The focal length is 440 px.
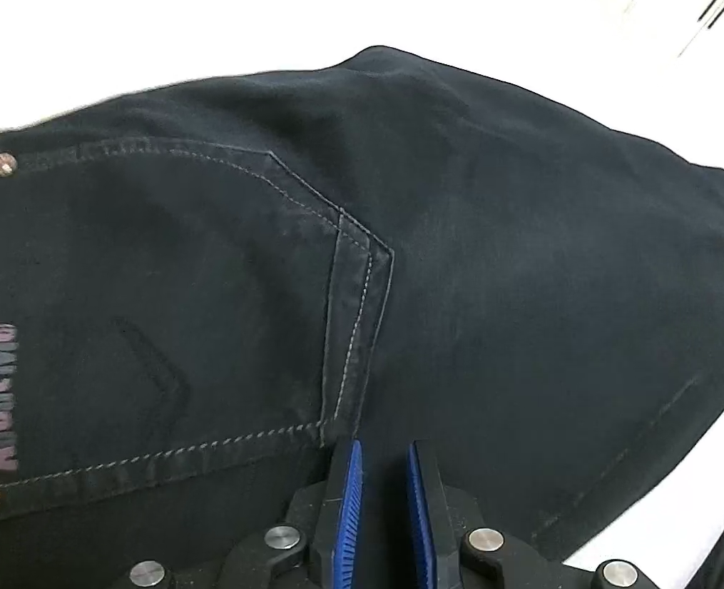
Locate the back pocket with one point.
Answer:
(145, 325)

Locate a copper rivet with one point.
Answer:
[4, 164]

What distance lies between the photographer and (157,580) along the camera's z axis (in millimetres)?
55

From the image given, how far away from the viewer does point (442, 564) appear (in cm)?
6.3

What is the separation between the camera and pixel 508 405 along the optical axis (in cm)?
12.1

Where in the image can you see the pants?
(466, 253)

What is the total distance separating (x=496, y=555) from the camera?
0.200ft

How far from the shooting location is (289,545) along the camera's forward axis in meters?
0.065
